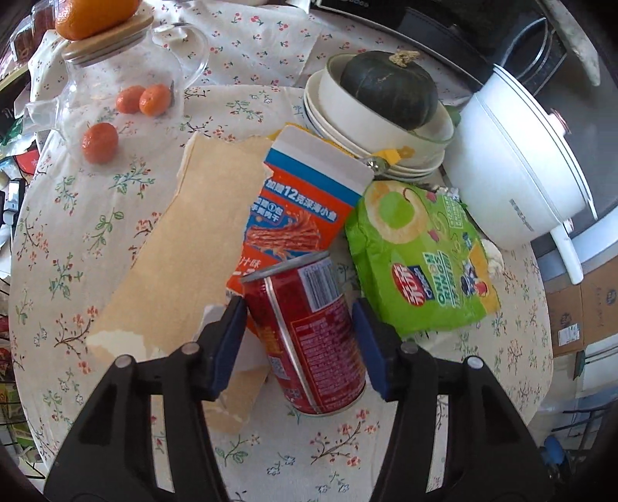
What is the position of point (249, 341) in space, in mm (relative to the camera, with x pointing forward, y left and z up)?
(135, 30, -60)

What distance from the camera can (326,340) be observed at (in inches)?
3.97

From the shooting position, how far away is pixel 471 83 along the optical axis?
27.1cm

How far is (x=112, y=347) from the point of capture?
0.106 meters

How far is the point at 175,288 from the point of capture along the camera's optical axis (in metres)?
0.146

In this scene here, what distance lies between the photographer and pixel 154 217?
161 millimetres

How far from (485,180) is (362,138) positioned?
0.539 feet

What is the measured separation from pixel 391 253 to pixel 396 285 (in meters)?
0.025

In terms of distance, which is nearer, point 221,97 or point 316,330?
point 316,330

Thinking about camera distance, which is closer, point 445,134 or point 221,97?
point 445,134

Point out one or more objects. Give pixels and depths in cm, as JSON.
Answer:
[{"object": "red drink can", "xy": [305, 332], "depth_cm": 9.9}, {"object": "green snack bag", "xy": [417, 263], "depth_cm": 15.2}, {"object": "orange snack box", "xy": [305, 201], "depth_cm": 15.4}, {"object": "dark squash", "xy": [386, 93], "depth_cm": 16.2}]

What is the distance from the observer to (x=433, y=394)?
52 mm

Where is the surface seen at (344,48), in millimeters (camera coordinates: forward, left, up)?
(246, -64, 273)

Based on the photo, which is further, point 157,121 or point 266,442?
point 157,121

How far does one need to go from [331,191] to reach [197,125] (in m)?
0.164

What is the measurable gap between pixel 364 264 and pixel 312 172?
69 millimetres

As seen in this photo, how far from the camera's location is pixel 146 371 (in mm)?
65

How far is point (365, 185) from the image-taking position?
0.143m
